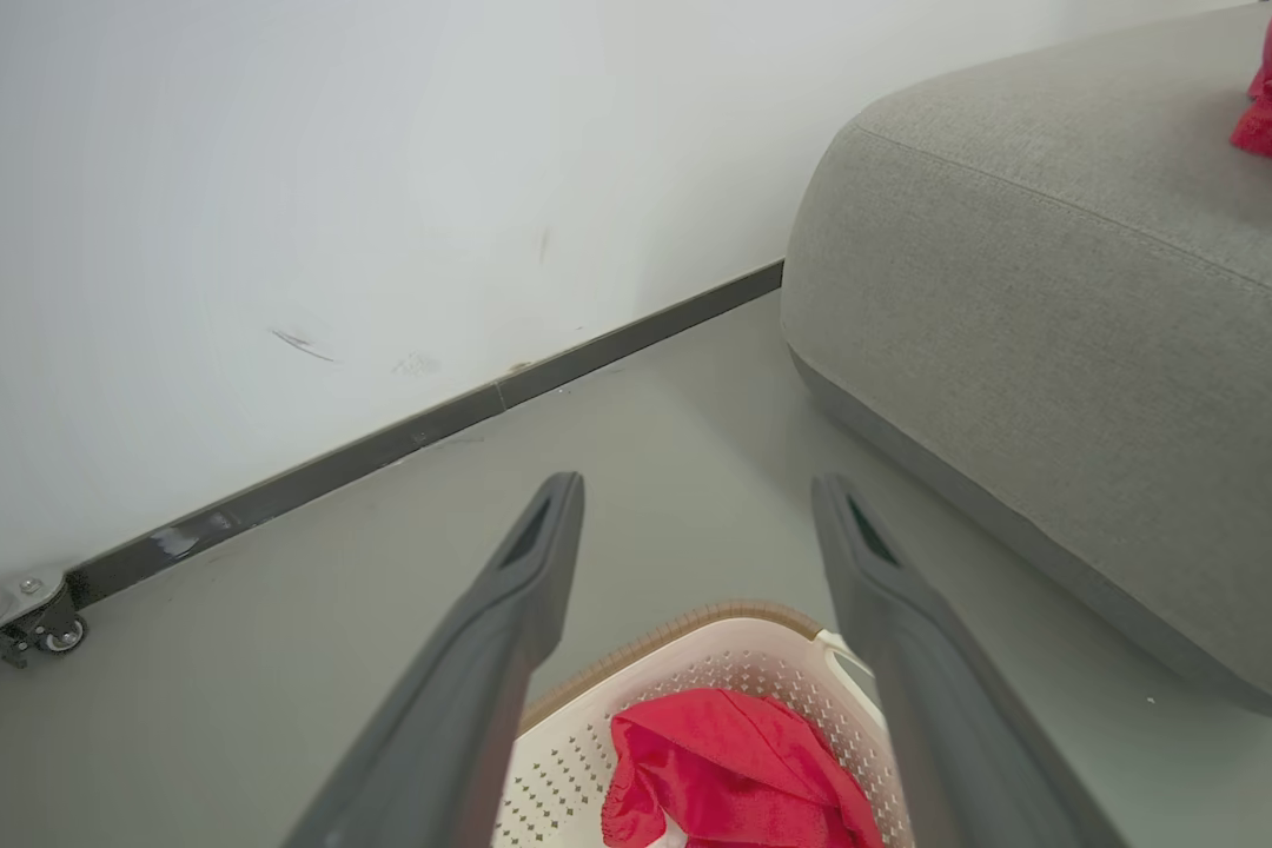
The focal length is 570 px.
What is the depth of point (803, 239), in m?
0.554
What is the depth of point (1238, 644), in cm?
37.2
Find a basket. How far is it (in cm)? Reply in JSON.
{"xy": [754, 649], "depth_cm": 39.4}
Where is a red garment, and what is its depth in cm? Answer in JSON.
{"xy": [728, 763], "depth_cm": 33.8}
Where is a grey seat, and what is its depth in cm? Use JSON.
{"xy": [1152, 363], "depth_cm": 34.7}
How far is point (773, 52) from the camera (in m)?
0.679
